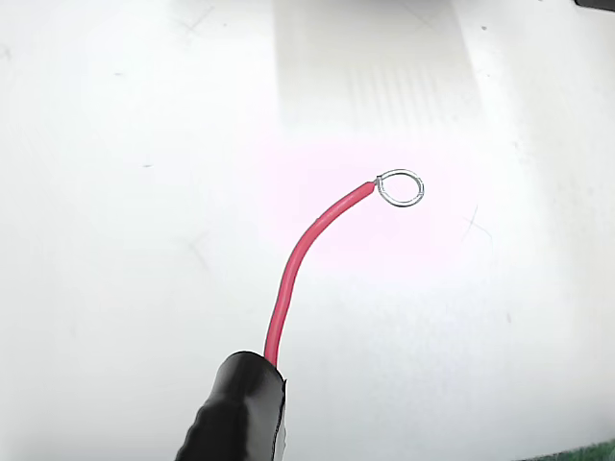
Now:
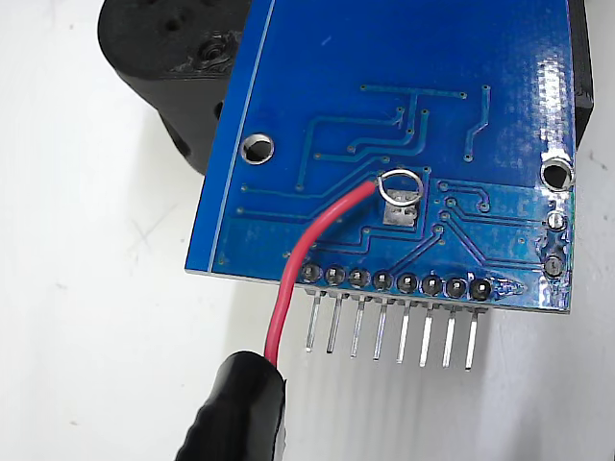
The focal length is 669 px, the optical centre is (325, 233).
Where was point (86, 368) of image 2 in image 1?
[157, 118]
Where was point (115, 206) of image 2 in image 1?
[165, 16]
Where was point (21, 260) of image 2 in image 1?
[79, 67]
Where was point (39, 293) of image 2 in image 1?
[102, 82]
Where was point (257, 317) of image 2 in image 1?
[300, 56]
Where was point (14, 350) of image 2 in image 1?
[79, 127]
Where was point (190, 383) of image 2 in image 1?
[257, 105]
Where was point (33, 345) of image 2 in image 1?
[99, 118]
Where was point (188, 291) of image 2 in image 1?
[242, 51]
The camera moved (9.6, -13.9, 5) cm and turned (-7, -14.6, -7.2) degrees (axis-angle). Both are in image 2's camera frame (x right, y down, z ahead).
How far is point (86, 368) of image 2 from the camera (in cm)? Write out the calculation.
In image 1: (157, 118)
Lens distortion: too large to triangulate
Depth: about 22.7 cm
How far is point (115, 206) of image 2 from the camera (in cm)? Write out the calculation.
In image 1: (165, 16)
Lens distortion: too large to triangulate
Depth: about 24.7 cm
